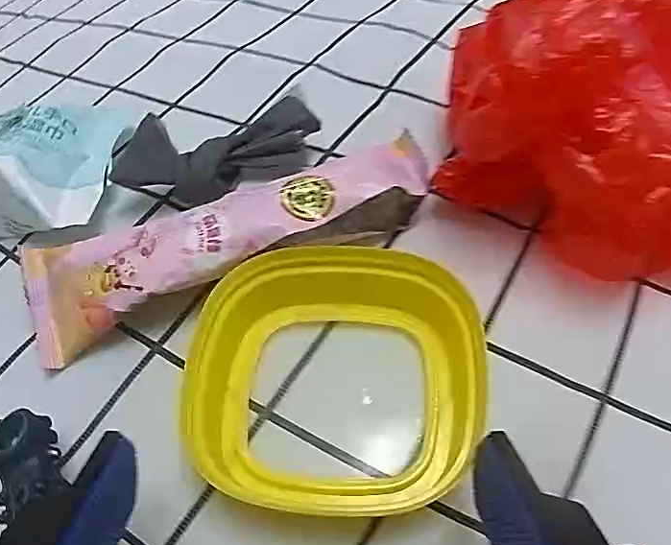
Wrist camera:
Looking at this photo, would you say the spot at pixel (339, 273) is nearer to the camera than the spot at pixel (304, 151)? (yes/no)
yes
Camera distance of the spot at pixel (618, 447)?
The spot at pixel (618, 447) sits about 0.137 meters away.
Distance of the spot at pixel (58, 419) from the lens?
Roughly 0.150 meters from the viewpoint.
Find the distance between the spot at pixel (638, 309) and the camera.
Around 0.163 meters.
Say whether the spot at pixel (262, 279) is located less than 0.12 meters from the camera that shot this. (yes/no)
no
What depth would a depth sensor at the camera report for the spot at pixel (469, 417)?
I'd estimate 0.142 meters.
